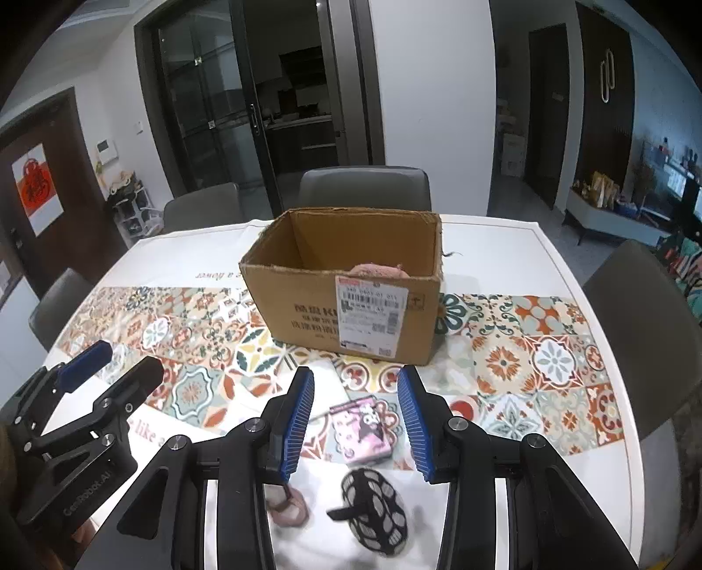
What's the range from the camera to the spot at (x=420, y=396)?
about 0.100 m
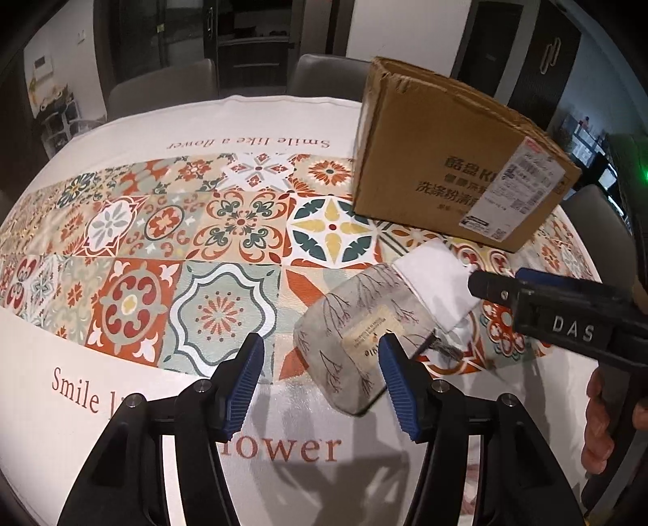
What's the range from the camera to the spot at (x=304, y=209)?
about 0.247 m
